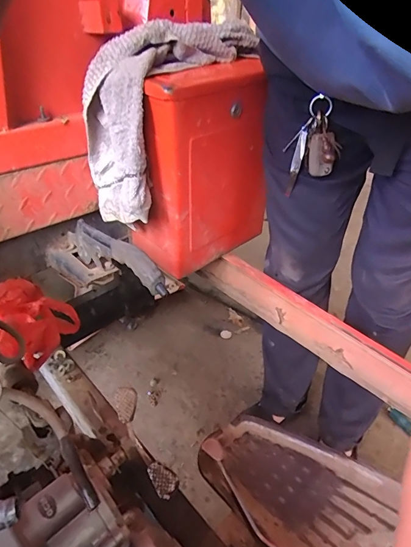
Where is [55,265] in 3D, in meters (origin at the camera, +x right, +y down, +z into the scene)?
(-0.293, -0.015, 0.707)

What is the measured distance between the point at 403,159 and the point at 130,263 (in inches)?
16.78

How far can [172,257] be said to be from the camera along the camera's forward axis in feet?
2.302

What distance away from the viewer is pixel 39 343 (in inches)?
23.90

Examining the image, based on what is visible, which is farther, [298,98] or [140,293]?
[140,293]

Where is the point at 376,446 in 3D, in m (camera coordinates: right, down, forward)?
(0.424, 0.429, 0.900)

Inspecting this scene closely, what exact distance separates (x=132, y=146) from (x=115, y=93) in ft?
0.299

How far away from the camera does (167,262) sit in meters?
0.716

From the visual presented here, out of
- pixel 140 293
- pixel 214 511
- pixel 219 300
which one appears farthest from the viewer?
pixel 219 300

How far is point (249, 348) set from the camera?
117.0cm

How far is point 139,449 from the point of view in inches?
16.29

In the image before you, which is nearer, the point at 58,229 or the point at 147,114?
the point at 147,114

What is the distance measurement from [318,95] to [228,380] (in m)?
0.782

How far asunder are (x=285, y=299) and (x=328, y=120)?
32.7 centimetres

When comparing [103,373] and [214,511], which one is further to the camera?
[103,373]

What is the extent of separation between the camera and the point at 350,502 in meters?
0.513

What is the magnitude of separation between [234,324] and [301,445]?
0.671m

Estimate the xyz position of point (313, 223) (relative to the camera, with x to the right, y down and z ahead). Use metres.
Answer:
(0.194, -0.090, 0.652)

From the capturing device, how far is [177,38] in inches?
23.70

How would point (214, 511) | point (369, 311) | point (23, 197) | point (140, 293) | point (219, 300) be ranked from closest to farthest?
point (23, 197) → point (369, 311) → point (214, 511) → point (140, 293) → point (219, 300)

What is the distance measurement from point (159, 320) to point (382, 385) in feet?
2.691

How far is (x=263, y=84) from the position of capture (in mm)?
635

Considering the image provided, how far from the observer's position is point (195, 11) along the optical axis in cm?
68.8
